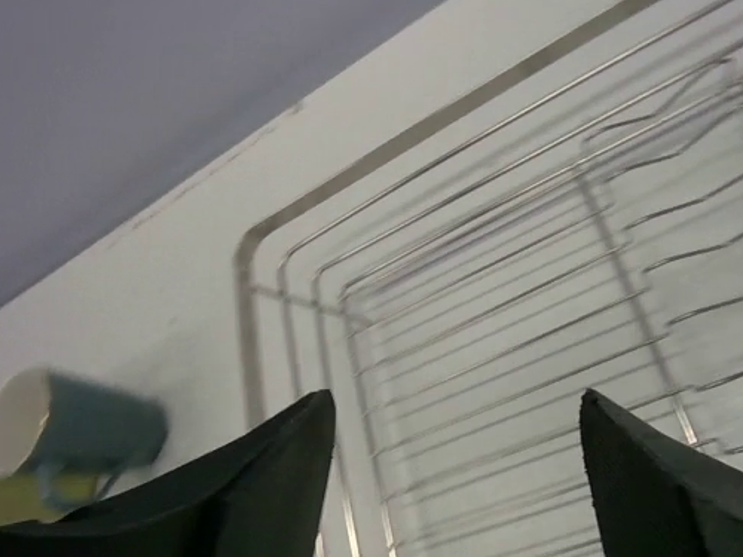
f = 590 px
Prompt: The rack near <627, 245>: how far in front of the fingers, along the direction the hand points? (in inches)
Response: ~7.7 inches

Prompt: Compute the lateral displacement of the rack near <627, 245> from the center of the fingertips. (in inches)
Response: 4.3 inches to the right

